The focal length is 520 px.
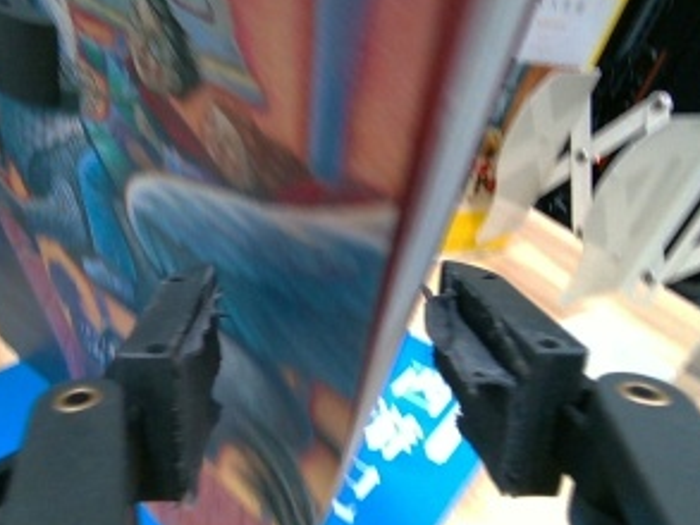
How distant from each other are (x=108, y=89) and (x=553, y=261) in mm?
434

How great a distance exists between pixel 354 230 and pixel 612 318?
0.39 m

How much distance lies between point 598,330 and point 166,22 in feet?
1.26

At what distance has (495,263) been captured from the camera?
451 millimetres

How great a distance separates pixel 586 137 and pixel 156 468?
419 mm

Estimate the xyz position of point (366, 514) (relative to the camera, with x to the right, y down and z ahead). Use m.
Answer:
(0.007, 0.110, 0.227)

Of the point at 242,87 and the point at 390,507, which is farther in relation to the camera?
the point at 390,507

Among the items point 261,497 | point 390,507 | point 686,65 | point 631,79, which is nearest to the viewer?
point 261,497

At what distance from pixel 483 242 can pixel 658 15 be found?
72.63 inches

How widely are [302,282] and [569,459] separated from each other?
0.05 meters

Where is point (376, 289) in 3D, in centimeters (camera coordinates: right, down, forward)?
(0.4, 0.5, 9.5)

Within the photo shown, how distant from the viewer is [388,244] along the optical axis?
89mm

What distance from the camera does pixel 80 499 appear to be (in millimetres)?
48

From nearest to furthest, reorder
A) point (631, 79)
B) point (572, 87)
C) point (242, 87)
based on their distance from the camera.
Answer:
point (242, 87), point (572, 87), point (631, 79)

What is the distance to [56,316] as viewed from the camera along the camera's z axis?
7.54 inches

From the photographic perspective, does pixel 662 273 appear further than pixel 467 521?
Yes

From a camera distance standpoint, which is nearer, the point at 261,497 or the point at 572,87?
the point at 261,497

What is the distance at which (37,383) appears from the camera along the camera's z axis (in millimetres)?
232

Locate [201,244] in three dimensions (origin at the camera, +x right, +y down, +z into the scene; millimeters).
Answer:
(-34, -4, 116)

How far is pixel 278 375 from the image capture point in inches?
4.71

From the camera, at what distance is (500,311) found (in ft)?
0.27

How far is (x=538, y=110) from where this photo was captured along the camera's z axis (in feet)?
1.25

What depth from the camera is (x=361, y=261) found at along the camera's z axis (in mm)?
94
